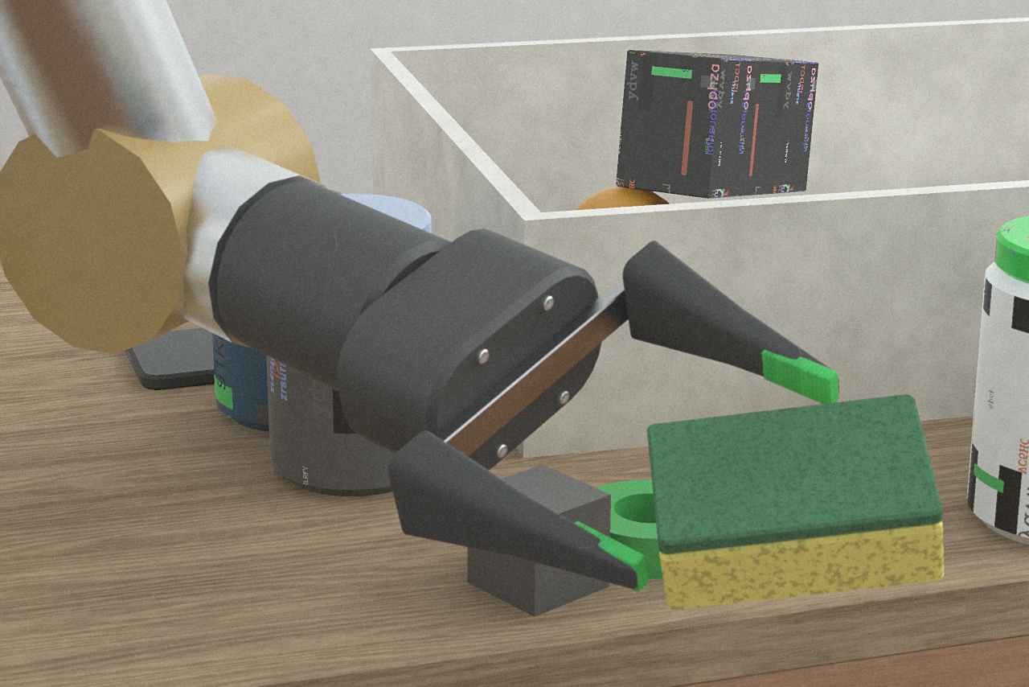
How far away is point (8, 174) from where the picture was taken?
829 millimetres

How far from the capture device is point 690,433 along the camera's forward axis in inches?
27.15

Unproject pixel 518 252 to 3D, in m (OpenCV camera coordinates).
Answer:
(0.002, -0.032, 0.758)

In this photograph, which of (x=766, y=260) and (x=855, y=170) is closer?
(x=766, y=260)

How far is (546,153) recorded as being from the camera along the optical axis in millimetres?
1402

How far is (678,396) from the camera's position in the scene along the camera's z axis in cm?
104.6

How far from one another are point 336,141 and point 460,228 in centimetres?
290.7

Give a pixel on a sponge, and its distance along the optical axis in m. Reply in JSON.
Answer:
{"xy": [795, 502], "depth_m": 0.658}

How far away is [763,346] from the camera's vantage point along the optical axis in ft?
2.401

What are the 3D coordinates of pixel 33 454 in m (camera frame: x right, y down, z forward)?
(-0.234, 0.054, 1.039)

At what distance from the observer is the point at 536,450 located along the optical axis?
3.401 ft

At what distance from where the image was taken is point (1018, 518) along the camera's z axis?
0.937 meters

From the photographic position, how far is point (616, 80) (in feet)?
4.584

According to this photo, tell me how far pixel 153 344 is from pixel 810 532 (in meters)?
0.591

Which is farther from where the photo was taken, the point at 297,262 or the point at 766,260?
the point at 766,260

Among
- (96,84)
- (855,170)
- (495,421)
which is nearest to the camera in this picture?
(495,421)

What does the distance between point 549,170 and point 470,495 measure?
738 mm

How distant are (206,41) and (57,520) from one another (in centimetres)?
301.4
